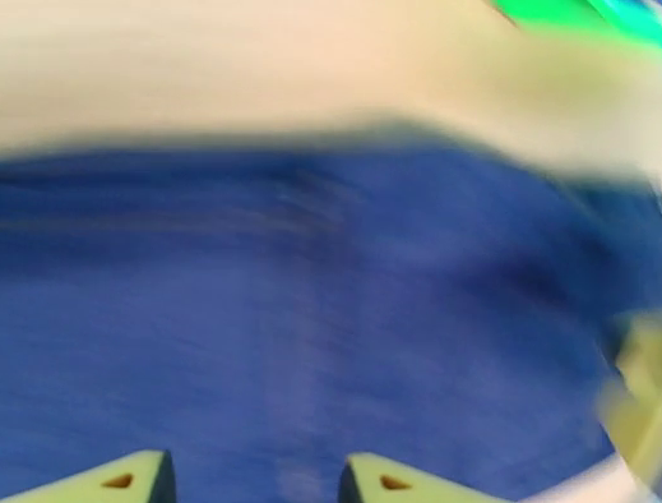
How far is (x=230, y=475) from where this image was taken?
0.221 metres

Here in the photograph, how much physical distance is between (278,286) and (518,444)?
7.08 inches

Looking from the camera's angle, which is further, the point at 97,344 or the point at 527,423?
the point at 527,423

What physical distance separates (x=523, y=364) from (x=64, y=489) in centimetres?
27.5

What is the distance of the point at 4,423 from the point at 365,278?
0.580 feet

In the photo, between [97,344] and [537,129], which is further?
[537,129]

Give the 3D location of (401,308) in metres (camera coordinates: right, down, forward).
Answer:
(0.035, 0.028, 0.265)

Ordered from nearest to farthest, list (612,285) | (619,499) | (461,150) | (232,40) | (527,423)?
(232,40)
(461,150)
(527,423)
(612,285)
(619,499)

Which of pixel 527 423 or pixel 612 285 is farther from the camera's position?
pixel 612 285

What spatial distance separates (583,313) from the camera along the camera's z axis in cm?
31.3

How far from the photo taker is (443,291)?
0.275 metres

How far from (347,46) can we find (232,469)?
0.217 metres

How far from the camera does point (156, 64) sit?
22.2 cm

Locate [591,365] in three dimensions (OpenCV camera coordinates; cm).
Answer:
(17.3, 7.6, 31.3)

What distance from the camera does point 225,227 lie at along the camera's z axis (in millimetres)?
231

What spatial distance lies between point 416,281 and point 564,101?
0.201 m

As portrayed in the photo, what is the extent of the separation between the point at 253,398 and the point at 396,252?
98 mm

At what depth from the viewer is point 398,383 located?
0.263 m

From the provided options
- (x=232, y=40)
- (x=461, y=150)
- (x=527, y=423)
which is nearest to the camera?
(x=232, y=40)

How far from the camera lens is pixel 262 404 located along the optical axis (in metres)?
0.231

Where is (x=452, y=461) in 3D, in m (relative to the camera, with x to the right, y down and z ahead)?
(0.070, 0.116, 0.274)

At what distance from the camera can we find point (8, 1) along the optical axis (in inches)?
7.47

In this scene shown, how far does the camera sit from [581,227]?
309 mm
